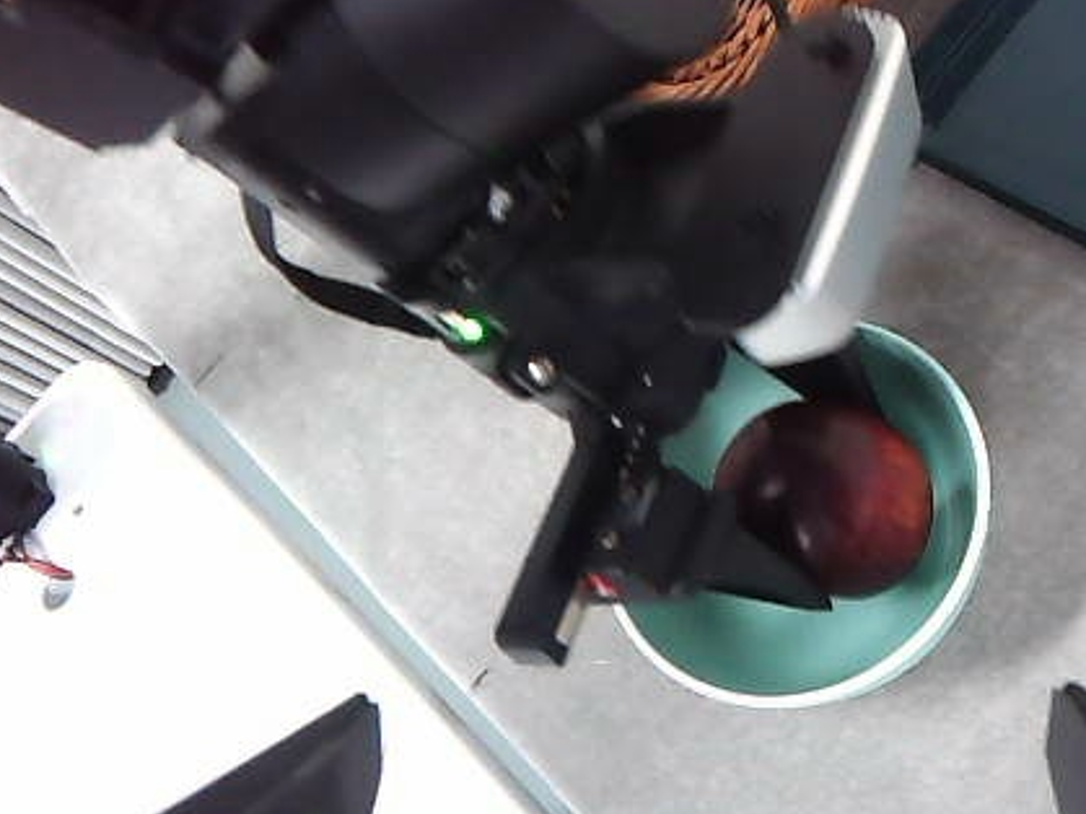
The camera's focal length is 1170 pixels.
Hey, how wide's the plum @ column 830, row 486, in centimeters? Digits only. 6.1
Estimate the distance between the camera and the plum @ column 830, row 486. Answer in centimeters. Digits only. 31.8
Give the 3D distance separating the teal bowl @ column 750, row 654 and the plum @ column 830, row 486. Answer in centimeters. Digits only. 6.9
